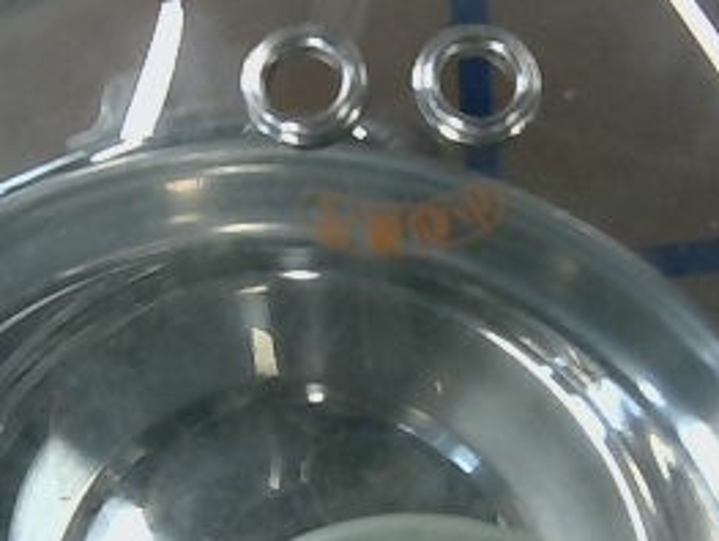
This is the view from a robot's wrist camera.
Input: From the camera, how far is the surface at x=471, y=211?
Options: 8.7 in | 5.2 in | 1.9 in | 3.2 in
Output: 8.7 in
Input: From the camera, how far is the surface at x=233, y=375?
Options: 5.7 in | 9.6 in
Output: 9.6 in
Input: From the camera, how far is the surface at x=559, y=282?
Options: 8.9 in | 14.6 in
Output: 8.9 in
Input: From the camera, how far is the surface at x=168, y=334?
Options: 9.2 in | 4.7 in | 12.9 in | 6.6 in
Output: 9.2 in
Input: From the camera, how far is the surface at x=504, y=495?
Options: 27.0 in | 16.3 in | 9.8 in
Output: 9.8 in
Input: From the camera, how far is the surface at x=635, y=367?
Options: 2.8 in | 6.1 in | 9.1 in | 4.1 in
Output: 9.1 in
